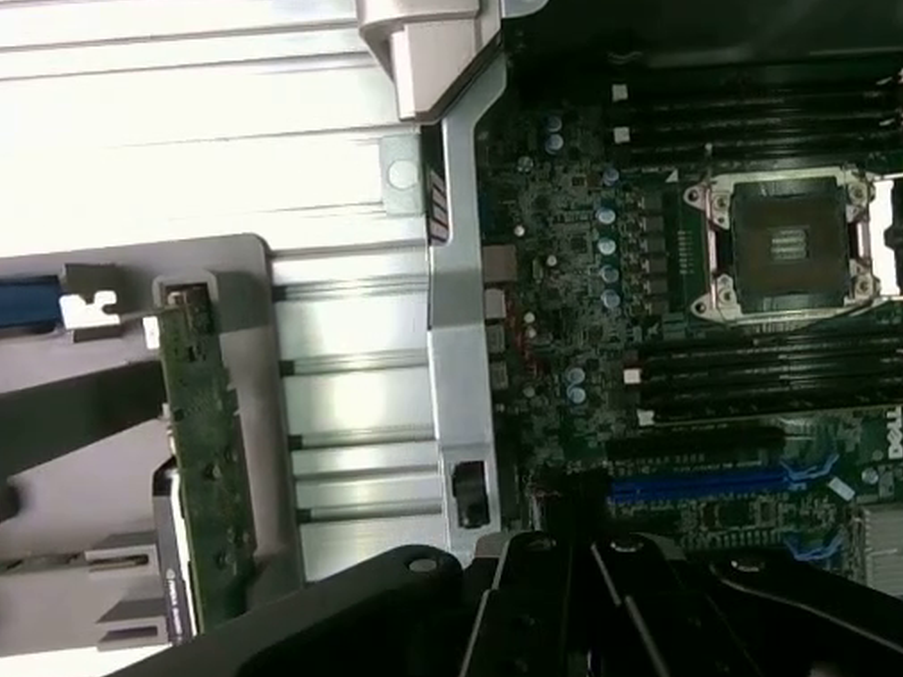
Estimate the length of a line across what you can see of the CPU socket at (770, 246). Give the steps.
True size ≈ 7.6 cm
Edge pixels: (707, 250), (856, 241)
Size in the image = √((856 - 707)² + (250 - 241)²) = 149 px
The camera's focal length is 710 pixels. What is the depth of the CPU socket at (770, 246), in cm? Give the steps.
Depth = focal length · true size / size in the image = 710 · 7.6 / 149 = 36.2 cm
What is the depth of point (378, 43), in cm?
21.5
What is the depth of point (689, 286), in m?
0.351
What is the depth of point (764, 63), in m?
0.345
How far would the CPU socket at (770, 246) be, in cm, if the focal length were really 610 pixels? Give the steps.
Depth = focal length · true size / size in the image = 610 · 7.6 / 149 = 31.1 cm
